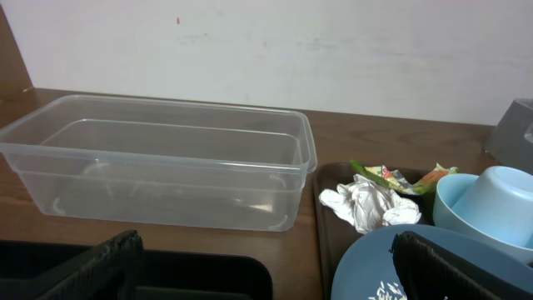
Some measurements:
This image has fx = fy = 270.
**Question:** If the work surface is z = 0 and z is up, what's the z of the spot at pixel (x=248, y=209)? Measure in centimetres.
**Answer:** Its height is 3.6 cm.

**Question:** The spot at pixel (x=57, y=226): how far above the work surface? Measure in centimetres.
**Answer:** Its height is 0.0 cm.

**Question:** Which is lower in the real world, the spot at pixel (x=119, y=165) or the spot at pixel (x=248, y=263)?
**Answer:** The spot at pixel (x=248, y=263) is lower.

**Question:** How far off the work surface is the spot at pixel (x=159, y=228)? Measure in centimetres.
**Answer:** It's 0.0 cm up.

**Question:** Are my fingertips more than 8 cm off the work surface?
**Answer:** yes

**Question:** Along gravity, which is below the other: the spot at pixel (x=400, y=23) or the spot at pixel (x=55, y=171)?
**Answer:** It's the spot at pixel (x=55, y=171).

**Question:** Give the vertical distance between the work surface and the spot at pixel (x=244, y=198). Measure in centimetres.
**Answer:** Its height is 5.1 cm.

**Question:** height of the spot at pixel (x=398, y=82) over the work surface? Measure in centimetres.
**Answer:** It's 8.0 cm up.

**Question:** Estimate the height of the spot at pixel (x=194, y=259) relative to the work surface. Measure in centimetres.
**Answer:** Its height is 3.9 cm.

